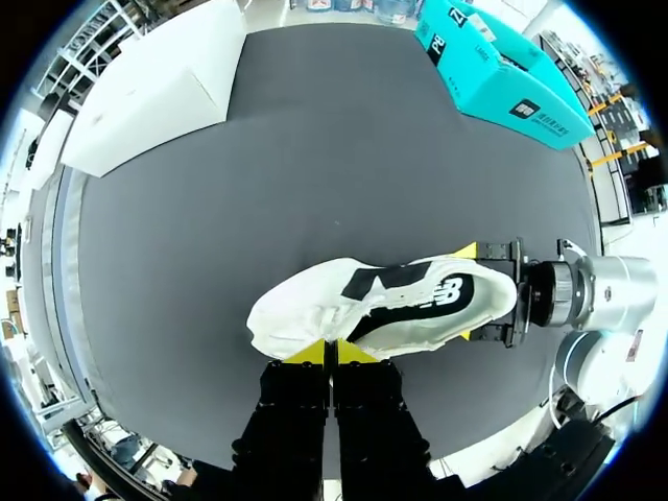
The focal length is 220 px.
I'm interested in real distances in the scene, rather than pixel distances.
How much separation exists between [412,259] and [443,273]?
8.3 cm

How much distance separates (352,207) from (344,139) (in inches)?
3.99

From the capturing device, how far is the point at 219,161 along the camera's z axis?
0.896 ft

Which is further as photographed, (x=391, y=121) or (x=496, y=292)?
(x=391, y=121)

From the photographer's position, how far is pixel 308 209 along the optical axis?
27.4cm

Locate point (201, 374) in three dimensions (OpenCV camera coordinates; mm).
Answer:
(-204, 186, 265)

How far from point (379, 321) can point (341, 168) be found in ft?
0.655

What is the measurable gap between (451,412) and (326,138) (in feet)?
1.619

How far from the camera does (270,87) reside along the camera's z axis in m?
0.278

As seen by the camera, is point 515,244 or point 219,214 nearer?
point 515,244

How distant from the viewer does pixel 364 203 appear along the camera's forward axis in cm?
27.7

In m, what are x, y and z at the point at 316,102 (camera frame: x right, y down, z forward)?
(-0.024, -0.234, 0.279)

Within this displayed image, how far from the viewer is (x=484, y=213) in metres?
0.281

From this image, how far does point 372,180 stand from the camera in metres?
0.278

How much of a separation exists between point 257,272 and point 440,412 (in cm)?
37.6

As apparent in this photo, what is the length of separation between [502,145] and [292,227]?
0.413 meters

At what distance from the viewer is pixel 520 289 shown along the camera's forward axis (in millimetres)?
190

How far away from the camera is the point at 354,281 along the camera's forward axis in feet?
0.739

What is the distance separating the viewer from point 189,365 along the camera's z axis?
0.265 m

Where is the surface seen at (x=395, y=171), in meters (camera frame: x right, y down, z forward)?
(0.086, -0.115, 0.279)

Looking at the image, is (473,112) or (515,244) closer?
(515,244)
